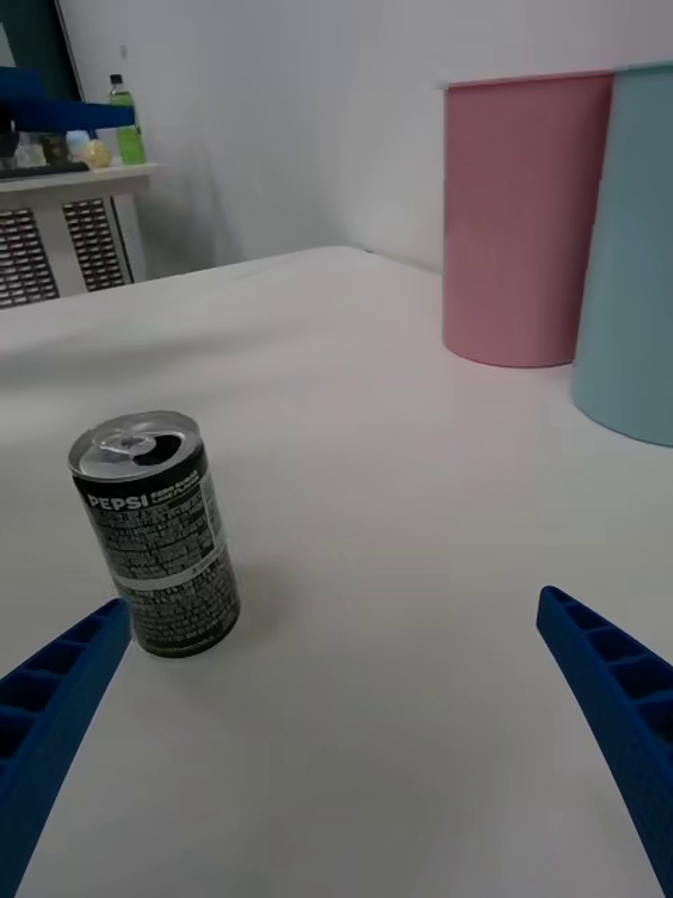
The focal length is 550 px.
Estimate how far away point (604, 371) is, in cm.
39.4
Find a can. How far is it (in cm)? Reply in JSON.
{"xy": [154, 532], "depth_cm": 21.4}
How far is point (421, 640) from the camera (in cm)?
25.7
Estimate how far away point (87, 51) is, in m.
2.279
